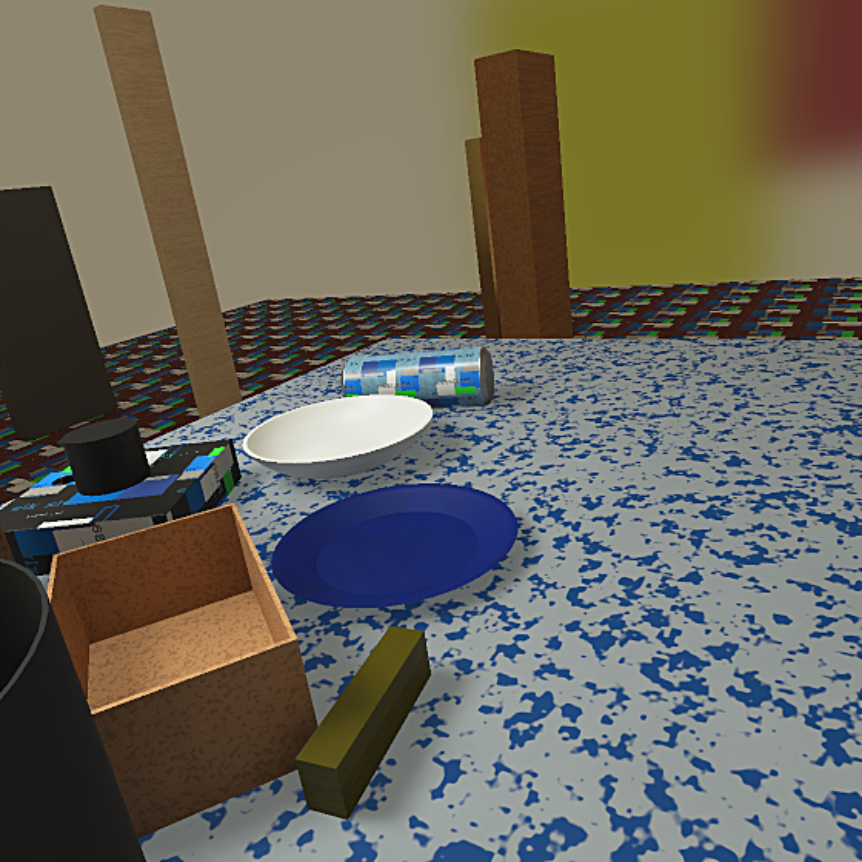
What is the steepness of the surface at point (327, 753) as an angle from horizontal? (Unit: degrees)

0

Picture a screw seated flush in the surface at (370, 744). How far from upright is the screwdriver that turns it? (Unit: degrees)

90

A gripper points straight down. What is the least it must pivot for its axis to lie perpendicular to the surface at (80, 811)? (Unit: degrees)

90

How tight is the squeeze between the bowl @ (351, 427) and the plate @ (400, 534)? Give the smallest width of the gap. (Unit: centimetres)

3

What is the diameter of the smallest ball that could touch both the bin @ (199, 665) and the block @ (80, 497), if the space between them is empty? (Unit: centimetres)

6

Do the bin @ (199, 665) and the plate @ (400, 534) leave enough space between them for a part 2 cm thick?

no

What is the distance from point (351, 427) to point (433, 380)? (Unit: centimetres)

8

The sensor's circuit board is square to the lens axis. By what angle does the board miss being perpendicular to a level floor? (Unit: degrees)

20

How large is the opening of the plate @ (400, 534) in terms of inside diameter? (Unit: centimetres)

13

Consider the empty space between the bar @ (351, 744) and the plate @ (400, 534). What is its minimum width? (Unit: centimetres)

3

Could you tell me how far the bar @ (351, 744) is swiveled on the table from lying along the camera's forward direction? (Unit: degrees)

25

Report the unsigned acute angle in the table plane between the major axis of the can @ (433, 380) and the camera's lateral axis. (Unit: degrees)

13

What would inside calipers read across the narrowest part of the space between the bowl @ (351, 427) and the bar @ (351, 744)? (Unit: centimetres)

19

